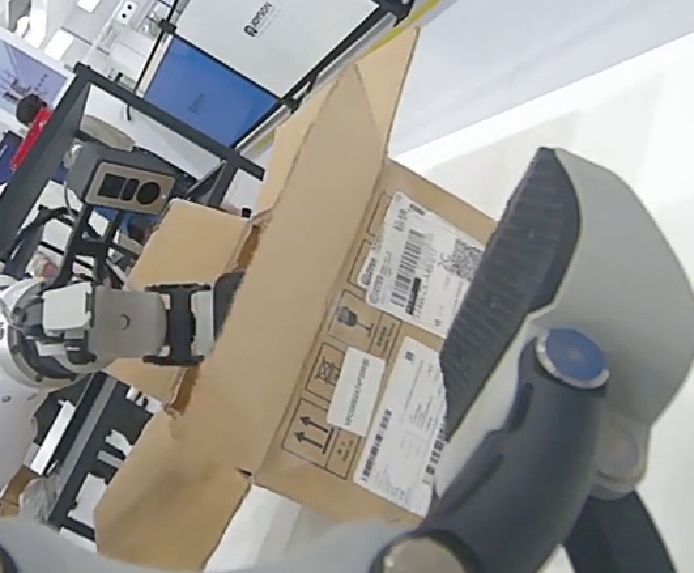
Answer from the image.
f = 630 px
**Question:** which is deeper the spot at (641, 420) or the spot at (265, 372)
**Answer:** The spot at (265, 372) lies farther out.

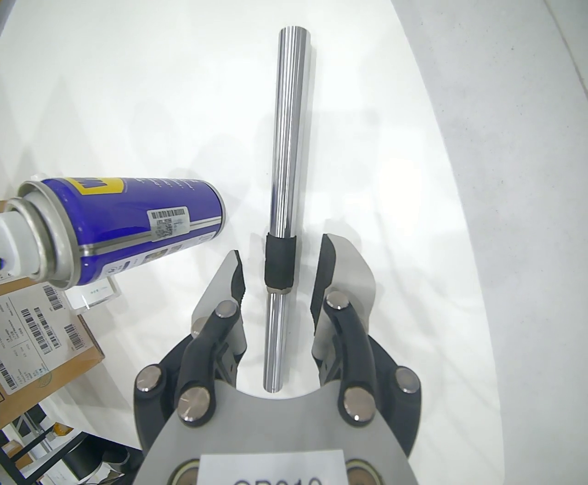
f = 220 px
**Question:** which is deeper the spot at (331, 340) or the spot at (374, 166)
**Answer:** The spot at (374, 166) lies farther out.

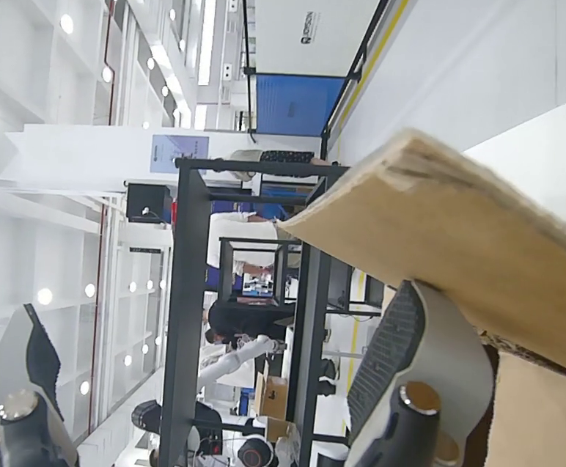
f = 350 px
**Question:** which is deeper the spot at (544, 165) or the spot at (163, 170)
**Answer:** The spot at (163, 170) lies farther out.

